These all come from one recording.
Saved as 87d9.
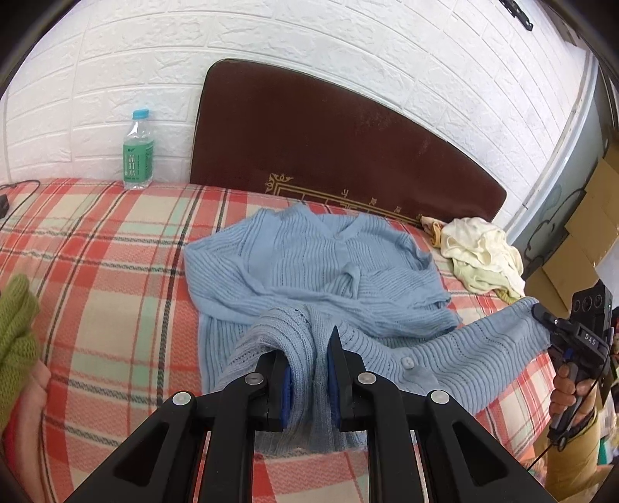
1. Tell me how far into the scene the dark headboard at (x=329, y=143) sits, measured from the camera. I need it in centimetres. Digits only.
40.6
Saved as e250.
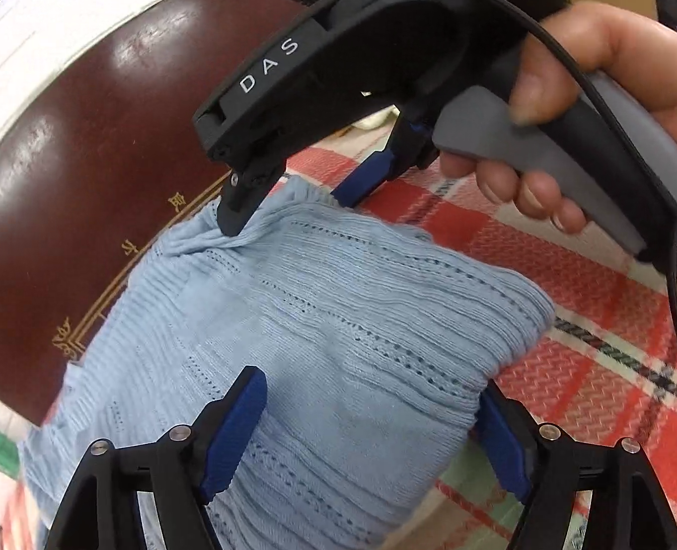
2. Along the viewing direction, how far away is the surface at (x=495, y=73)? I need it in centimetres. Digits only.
7.5
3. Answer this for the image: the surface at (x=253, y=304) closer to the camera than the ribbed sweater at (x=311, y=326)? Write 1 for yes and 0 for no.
0
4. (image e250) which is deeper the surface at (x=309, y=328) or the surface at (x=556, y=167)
surface at (x=309, y=328)
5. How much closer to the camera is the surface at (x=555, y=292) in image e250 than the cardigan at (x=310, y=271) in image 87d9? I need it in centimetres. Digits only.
21.1
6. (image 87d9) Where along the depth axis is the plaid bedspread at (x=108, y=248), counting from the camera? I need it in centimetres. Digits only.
24.3
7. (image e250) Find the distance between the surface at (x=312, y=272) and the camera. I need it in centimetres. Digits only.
14.2
